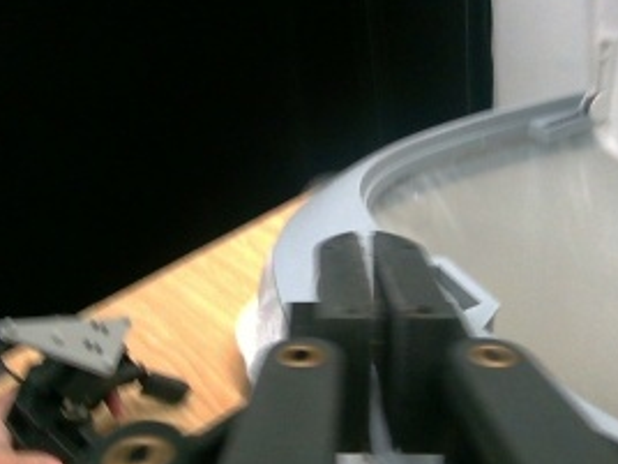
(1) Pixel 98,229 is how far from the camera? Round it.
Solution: Pixel 98,229 sits about 127cm away.
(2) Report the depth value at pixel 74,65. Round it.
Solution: Pixel 74,65 sits about 111cm away.
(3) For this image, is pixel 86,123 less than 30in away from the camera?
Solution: No
